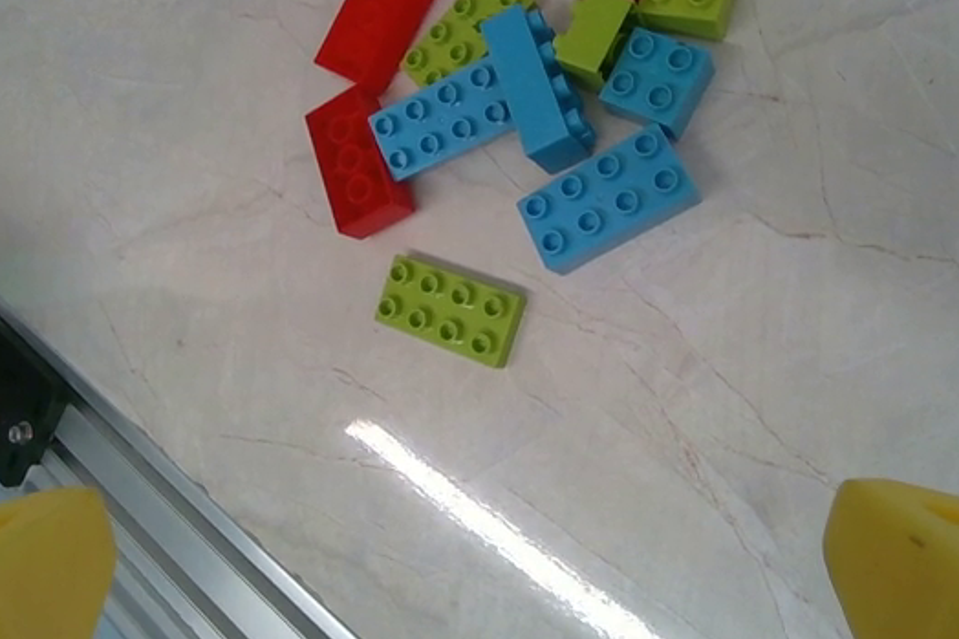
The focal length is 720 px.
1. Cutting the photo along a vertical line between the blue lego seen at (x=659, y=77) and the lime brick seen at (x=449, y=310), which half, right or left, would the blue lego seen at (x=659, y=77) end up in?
Right
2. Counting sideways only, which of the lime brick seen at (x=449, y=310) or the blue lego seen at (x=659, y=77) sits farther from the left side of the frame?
The blue lego
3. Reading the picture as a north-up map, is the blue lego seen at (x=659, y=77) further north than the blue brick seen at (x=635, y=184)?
Yes
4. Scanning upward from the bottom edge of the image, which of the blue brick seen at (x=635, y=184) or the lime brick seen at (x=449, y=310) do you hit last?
The blue brick
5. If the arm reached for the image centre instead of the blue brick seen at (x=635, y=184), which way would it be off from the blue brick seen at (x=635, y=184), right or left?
Left
